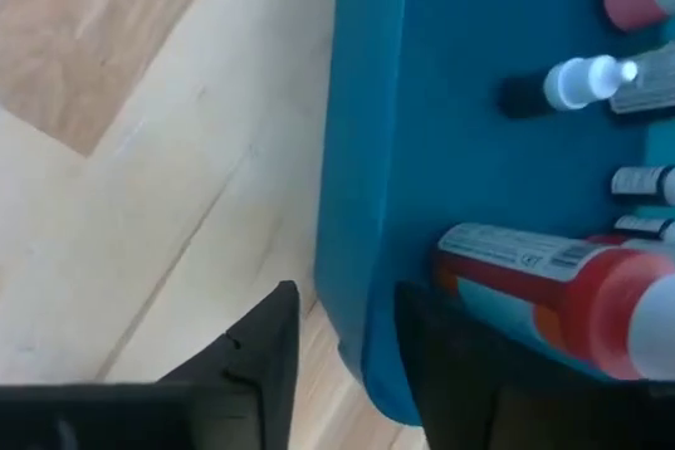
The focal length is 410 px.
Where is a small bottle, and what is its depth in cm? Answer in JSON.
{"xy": [665, 185], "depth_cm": 16.6}
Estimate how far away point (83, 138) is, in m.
0.135
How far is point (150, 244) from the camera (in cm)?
14.4
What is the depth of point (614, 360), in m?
0.097
